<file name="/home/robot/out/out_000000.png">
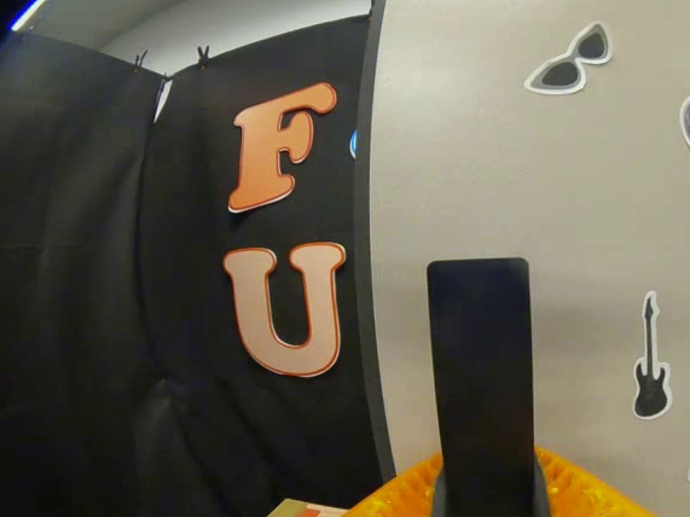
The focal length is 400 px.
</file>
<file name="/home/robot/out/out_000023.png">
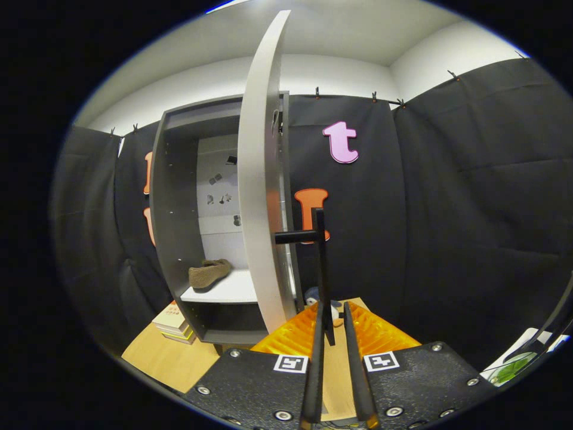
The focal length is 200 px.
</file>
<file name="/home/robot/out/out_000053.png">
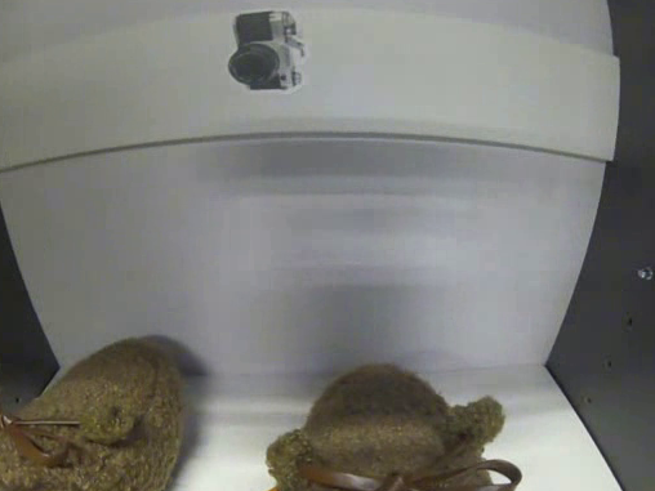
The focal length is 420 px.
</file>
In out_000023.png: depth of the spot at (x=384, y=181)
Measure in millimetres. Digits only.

946

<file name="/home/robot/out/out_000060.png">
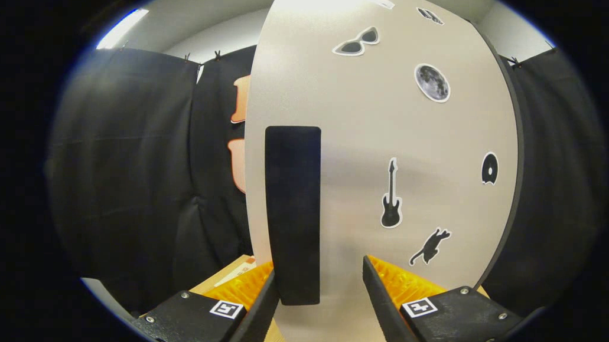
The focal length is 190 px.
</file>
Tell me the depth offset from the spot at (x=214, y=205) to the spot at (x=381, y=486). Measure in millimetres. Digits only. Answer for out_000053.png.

-103

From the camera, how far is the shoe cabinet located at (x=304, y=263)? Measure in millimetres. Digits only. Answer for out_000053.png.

209

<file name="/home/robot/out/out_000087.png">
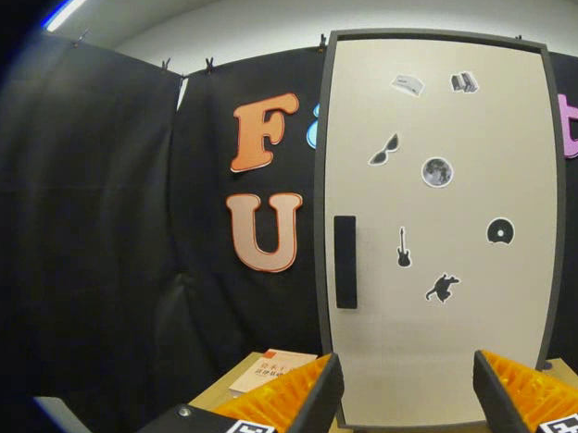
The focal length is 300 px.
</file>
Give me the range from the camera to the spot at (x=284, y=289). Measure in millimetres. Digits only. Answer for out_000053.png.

215

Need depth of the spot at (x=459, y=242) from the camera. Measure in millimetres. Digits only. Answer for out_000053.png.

206

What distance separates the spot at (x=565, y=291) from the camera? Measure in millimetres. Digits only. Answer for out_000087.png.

695

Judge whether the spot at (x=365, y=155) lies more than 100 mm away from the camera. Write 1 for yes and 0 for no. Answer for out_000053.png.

1

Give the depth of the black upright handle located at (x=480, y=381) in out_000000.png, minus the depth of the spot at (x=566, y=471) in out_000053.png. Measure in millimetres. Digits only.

-35

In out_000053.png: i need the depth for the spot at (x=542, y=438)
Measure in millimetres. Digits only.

179

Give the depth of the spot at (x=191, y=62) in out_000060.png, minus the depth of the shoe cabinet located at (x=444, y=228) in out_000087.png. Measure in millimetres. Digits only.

526

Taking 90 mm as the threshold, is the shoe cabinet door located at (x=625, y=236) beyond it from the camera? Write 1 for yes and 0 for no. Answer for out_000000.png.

1

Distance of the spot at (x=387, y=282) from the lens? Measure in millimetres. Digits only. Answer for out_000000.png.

166

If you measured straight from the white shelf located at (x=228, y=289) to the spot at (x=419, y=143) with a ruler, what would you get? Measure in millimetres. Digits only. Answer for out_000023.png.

1176

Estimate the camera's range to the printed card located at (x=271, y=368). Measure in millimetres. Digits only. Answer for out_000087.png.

711

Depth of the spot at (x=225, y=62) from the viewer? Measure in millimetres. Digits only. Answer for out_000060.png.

889

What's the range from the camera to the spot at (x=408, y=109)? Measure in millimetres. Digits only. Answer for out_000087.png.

372

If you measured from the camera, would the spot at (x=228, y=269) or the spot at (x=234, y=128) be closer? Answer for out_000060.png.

spot at (x=228, y=269)

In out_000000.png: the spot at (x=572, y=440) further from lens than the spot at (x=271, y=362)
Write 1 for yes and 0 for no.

0

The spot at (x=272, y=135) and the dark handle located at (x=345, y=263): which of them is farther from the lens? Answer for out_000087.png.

spot at (x=272, y=135)

